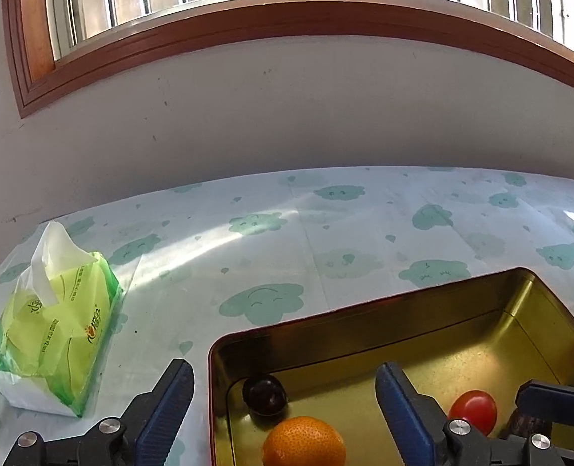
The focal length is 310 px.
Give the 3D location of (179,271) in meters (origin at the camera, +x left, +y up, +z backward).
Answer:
(0.105, -0.035, -0.287)

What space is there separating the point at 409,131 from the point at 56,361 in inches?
24.47

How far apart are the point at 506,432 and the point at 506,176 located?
1.535ft

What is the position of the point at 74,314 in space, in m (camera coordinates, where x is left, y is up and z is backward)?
(0.160, -0.055, -0.186)

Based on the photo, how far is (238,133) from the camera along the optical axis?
554 millimetres

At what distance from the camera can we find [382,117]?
53.4 cm

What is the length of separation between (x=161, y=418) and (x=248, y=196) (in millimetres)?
347

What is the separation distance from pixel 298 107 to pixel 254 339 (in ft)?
1.538

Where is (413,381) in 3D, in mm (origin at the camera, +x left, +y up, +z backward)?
(-83, -93, -171)

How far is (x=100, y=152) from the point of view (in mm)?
554

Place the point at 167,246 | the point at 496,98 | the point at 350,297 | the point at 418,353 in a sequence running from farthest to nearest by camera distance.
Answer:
the point at 496,98
the point at 167,246
the point at 350,297
the point at 418,353

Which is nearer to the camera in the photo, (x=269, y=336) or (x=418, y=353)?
(x=269, y=336)

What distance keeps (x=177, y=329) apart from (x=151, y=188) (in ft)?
1.511

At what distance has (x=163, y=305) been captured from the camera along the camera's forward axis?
24.9cm

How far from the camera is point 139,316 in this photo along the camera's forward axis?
239 millimetres

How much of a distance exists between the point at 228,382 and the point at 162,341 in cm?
8.2

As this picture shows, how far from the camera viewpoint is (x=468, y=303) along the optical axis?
7.46 inches

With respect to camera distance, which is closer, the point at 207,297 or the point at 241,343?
the point at 241,343

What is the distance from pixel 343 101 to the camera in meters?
0.521

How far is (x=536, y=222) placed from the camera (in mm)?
319

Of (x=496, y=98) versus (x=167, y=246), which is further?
(x=496, y=98)

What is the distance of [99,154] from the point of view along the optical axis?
21.89 inches

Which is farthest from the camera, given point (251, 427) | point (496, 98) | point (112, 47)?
point (496, 98)
